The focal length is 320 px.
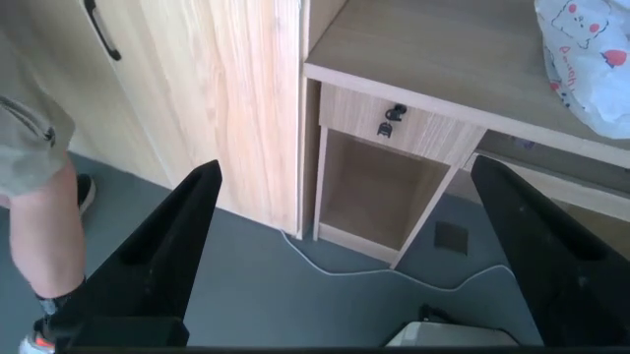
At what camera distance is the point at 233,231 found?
1076 mm

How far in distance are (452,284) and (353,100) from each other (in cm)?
73.2

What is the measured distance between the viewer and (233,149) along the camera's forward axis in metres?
0.758

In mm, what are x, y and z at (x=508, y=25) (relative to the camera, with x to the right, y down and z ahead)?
(385, -314, 633)

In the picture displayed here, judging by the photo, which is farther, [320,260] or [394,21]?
[320,260]

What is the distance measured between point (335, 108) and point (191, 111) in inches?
12.90

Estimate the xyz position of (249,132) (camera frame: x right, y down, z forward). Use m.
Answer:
(-0.133, -0.111, 0.692)

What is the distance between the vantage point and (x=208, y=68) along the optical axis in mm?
594

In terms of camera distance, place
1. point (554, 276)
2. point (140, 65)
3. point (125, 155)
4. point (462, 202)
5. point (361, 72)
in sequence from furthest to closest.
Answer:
point (462, 202), point (125, 155), point (140, 65), point (361, 72), point (554, 276)

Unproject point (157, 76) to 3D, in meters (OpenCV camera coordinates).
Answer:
(-0.314, -0.220, 0.656)

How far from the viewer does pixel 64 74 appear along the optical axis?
30.12 inches

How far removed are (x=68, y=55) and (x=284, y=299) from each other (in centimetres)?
80.6

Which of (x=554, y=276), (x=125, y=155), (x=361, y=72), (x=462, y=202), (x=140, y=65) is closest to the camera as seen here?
(x=554, y=276)

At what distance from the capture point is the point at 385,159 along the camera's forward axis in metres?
1.118

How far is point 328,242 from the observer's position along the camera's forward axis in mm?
1066

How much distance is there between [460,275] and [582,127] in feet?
2.187

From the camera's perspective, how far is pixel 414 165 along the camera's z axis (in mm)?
1107

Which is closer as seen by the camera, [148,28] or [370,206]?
[148,28]

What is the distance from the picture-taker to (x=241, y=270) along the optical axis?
1.002 metres

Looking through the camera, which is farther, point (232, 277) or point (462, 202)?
point (462, 202)

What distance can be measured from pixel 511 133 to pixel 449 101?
10.4 cm

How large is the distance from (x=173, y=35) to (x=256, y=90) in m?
0.166

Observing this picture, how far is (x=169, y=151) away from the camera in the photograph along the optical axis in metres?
0.862
